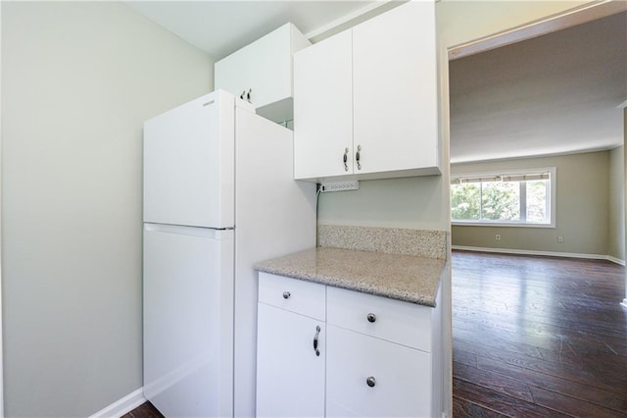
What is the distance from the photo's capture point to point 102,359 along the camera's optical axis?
1.32 m

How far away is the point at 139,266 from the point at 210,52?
158cm

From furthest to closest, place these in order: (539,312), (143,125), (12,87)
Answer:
(539,312)
(143,125)
(12,87)

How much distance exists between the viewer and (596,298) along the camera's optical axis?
3.07 m

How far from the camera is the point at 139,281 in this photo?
1.47 meters

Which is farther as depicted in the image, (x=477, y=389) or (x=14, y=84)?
(x=477, y=389)

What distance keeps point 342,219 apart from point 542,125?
4074mm

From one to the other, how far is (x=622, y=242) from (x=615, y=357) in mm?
4643

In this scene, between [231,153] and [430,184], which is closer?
[231,153]

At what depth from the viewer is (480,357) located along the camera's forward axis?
6.27ft

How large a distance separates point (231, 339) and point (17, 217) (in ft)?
3.51

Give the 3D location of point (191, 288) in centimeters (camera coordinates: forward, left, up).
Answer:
(113, 56, -37)

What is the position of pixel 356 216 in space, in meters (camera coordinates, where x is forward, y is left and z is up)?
(1.61, -0.28, -0.05)

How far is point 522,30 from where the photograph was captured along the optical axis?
1.14 metres

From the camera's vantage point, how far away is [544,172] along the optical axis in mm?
5719

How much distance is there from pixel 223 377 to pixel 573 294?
14.5 feet

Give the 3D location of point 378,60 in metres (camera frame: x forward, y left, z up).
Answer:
(1.18, -0.32, 0.72)

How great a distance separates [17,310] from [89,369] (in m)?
0.46

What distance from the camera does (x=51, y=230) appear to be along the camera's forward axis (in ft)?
3.77

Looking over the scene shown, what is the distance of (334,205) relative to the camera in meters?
1.69

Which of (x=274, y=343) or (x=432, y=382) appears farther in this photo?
(x=274, y=343)

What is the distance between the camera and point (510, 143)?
4.68 m

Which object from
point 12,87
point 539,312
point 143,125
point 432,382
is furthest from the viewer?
point 539,312
